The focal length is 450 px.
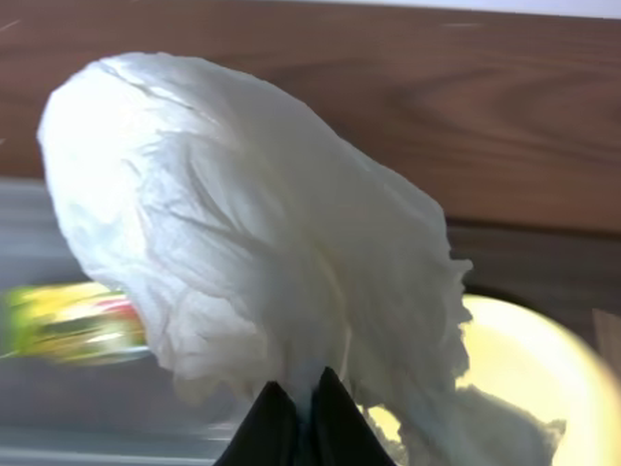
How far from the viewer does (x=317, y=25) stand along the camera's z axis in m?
0.39

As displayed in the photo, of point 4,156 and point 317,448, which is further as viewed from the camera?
point 4,156

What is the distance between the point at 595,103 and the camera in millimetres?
373

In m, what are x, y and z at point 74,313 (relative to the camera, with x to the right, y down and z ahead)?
(-0.154, 0.052, 0.285)

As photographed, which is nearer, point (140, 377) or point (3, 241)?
point (140, 377)

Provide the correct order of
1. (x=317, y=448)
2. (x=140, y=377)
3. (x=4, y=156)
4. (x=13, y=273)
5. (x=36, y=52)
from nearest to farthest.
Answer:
(x=317, y=448) → (x=140, y=377) → (x=13, y=273) → (x=4, y=156) → (x=36, y=52)

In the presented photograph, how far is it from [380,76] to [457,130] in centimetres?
7.9

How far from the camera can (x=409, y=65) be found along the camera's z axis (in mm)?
379

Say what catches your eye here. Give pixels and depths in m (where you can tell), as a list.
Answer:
- green-and-orange wrapper (70, 325): 0.283 m
- crumpled white paper (255, 246)

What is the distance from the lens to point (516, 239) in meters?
0.33

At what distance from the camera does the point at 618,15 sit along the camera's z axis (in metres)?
0.39

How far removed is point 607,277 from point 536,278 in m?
0.05

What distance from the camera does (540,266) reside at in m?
0.32

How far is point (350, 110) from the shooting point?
36.2 cm

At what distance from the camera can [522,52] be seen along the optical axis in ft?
1.27

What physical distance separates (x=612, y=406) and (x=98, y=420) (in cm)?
32.2

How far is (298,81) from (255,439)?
1.121 ft

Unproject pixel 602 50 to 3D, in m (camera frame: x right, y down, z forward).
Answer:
(0.256, -0.161, 0.393)
